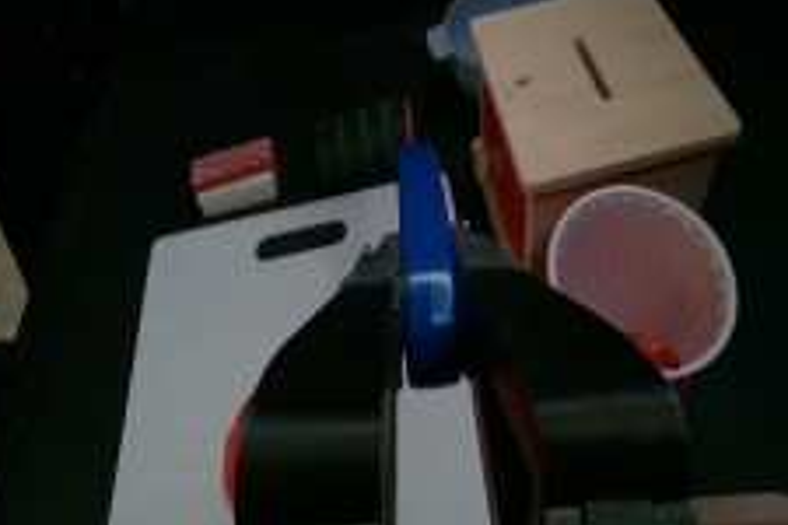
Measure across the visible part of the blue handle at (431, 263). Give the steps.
Physical size ≈ 1.2 cm
Edge pixels: (400, 265), (456, 262)
Size in pixels = √((456 − 400)² + (265 − 262)²) = 56 px
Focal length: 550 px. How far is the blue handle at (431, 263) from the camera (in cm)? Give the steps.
Depth = focal length × physical size ÷ size in pixels = 550 × 1.2 ÷ 56 = 11.8 cm
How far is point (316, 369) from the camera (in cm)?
8.4
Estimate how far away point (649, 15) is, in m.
0.429
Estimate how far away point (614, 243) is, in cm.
35.5
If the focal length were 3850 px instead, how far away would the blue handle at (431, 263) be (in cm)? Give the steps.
Depth = focal length × physical size ÷ size in pixels = 3850 × 1.2 ÷ 56 = 82.5 cm
